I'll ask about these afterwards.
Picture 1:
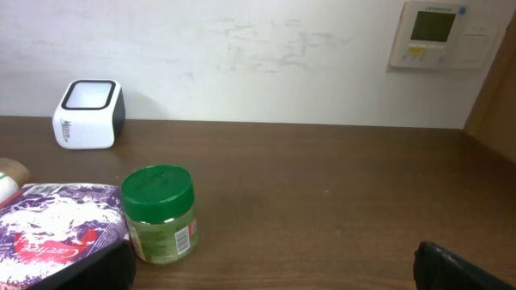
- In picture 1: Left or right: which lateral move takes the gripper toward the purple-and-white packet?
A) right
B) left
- B
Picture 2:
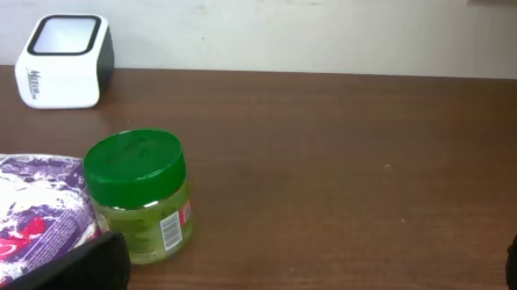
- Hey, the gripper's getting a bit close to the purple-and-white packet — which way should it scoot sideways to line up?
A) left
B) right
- A
